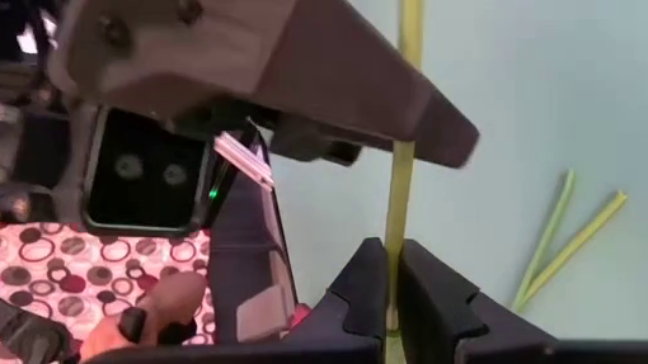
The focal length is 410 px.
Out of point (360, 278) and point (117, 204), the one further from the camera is point (117, 204).
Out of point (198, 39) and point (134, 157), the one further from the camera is point (134, 157).
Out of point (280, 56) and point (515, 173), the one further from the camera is point (515, 173).
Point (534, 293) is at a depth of 21 cm.
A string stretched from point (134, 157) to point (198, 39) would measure 7 cm.
